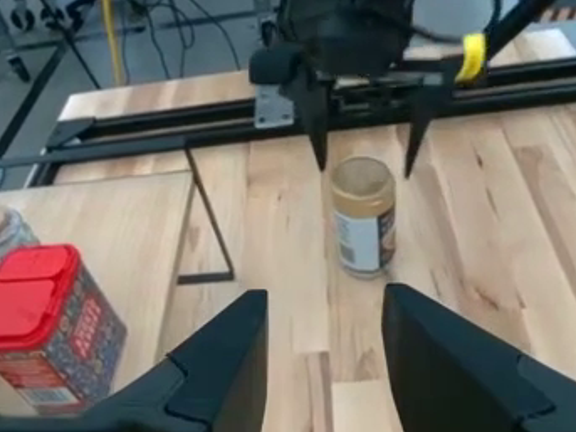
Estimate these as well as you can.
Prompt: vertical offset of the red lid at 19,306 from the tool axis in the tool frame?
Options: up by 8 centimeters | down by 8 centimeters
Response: down by 8 centimeters

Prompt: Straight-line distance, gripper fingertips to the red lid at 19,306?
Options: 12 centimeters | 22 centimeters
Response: 22 centimeters

